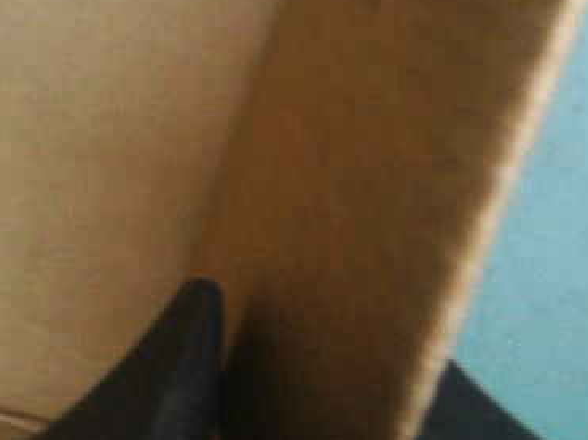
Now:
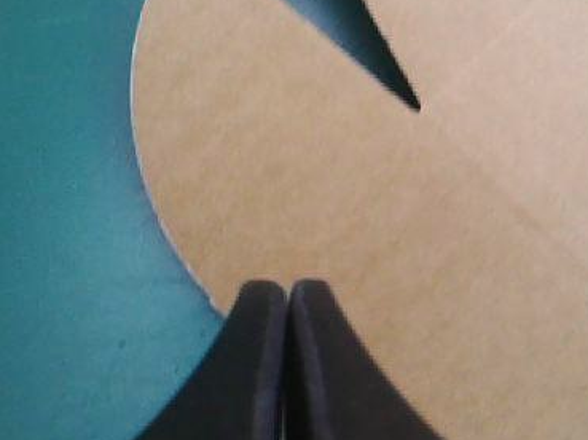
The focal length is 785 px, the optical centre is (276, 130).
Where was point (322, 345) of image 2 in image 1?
on the gripper
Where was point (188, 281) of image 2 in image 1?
out of view
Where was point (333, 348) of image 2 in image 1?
on the gripper
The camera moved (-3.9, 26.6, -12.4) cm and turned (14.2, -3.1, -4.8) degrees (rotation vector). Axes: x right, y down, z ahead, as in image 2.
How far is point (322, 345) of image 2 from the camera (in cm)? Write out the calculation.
Match in image 1: it moves with the camera, so can't triangulate
Depth by eye ≈ 9.7 cm
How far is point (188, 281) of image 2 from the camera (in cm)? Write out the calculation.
Match in image 1: out of view, so can't triangulate
Depth by eye ≈ 28.1 cm
